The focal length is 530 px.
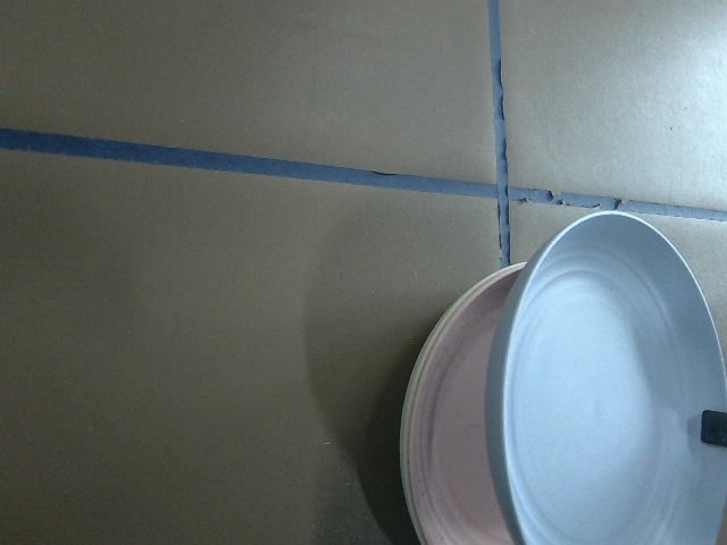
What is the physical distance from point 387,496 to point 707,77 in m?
0.48

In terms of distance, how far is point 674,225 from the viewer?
46.1 cm

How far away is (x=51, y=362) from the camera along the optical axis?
0.815 feet

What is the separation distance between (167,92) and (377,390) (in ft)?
0.68

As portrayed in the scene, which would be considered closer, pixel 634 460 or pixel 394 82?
pixel 634 460

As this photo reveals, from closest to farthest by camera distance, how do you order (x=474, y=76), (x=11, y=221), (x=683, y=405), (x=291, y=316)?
(x=11, y=221), (x=291, y=316), (x=683, y=405), (x=474, y=76)

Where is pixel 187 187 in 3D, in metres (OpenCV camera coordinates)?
(-0.094, -0.047, 0.281)

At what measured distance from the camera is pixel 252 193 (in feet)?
0.97

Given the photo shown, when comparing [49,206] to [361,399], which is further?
[361,399]

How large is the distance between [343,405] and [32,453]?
15.7 cm

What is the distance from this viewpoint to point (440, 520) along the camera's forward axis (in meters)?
0.31

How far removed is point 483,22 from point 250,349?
0.28 meters

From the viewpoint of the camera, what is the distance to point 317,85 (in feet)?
1.05

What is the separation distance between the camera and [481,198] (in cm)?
36.9

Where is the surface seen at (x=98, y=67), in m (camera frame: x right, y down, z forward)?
(-0.134, -0.105, 0.266)

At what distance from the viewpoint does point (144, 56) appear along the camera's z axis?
0.28 metres

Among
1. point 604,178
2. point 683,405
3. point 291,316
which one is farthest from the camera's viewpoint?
point 604,178

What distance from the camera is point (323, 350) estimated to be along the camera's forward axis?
0.31 metres

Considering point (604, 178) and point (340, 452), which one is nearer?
point (340, 452)

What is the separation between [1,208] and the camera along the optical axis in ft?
0.80

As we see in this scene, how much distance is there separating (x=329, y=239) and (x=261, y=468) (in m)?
0.14

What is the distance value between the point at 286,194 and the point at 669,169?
35.5 centimetres

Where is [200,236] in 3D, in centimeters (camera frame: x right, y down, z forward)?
(-8.7, -2.1, 28.2)
